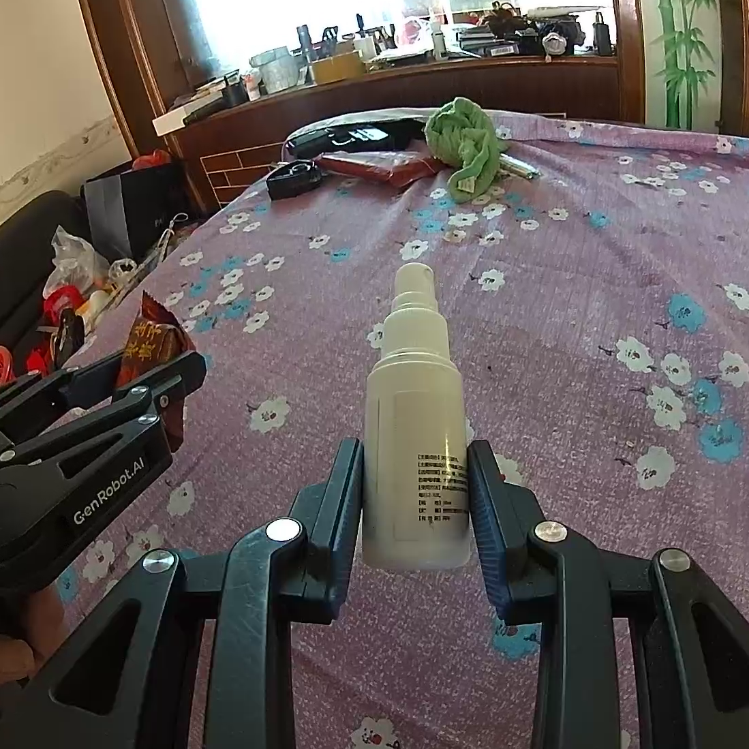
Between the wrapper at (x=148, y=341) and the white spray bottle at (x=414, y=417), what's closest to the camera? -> That's the white spray bottle.
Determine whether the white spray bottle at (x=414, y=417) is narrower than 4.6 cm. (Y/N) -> Y
